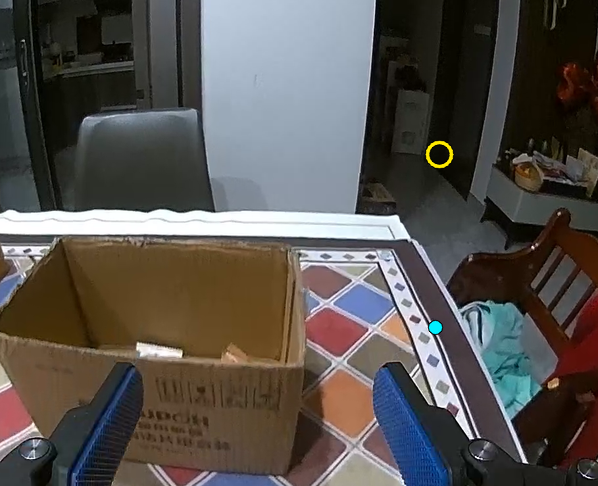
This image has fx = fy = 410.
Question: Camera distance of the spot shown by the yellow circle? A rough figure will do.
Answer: 334 cm

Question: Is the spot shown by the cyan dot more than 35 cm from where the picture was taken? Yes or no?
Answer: yes

